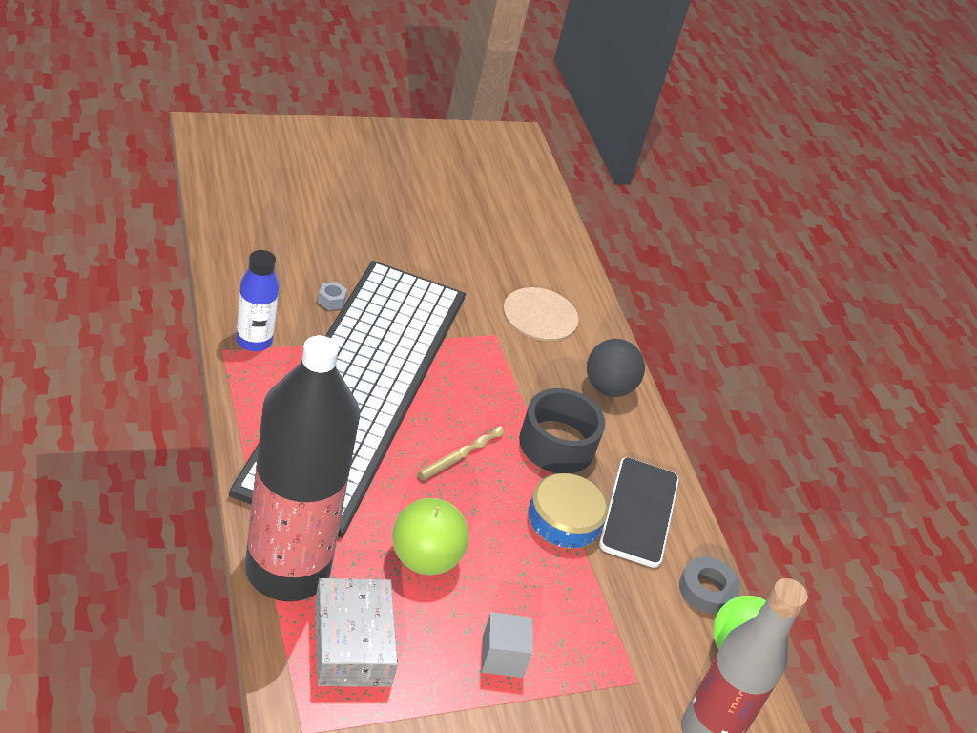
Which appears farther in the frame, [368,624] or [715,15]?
[715,15]

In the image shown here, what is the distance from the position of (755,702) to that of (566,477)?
13.77 inches

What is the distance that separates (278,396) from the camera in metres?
1.18

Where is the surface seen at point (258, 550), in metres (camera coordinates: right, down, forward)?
(-0.225, 0.179, 1.292)

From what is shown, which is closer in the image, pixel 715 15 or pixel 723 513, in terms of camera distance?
pixel 723 513

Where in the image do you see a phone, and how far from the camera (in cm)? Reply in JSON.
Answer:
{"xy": [639, 513], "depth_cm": 149.7}

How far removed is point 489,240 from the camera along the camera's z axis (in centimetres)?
181.9

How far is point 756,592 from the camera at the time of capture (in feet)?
8.17

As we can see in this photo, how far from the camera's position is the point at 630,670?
1.35 meters

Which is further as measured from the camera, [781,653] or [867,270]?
[867,270]

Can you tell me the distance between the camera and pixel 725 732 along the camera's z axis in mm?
1263

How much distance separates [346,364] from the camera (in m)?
1.56

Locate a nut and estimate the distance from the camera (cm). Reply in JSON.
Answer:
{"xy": [329, 293], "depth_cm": 166.9}

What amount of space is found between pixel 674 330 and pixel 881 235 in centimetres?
79.3

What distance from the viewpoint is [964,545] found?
8.815 ft

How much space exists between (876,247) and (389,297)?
2.07 m

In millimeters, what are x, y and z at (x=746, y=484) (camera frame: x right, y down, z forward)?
(524, 239, 2691)

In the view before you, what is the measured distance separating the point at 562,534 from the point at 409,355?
31.2 cm

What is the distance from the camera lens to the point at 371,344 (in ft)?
5.24
